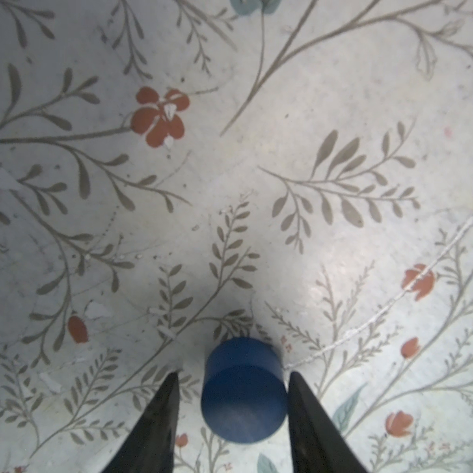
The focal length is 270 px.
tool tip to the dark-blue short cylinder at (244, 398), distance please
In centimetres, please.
0.7 centimetres.
